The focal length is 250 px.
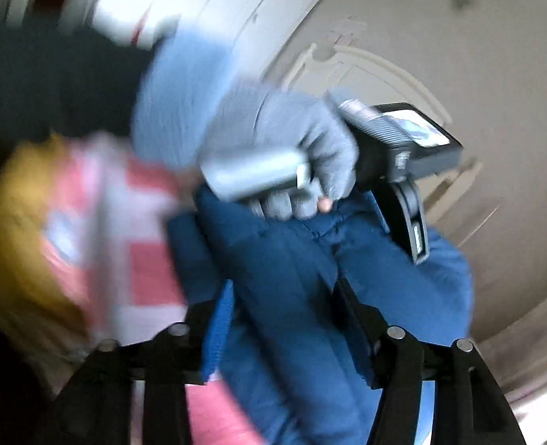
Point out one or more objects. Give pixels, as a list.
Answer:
- jacket (391, 279)

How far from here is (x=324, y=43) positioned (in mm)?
1451

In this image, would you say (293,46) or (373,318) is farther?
(293,46)

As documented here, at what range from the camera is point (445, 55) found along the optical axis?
0.86 metres

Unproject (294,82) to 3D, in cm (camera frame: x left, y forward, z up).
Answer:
(-16.2, 166.9, 106.6)

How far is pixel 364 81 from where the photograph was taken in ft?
4.10

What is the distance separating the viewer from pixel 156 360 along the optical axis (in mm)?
62

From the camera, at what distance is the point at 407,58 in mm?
1038

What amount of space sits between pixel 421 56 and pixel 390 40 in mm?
256

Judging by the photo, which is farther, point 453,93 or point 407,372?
point 453,93

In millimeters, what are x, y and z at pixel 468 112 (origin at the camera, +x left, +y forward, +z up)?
(-967, 844, 548)

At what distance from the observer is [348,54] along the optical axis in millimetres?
1299

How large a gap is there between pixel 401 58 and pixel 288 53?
1.00 metres

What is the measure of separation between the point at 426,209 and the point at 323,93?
0.99 m

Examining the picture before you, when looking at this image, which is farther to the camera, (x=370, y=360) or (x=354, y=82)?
(x=354, y=82)

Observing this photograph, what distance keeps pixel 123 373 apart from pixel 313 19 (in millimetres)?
2264

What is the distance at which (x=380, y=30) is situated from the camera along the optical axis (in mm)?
1123

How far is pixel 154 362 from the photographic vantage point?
0.06 m
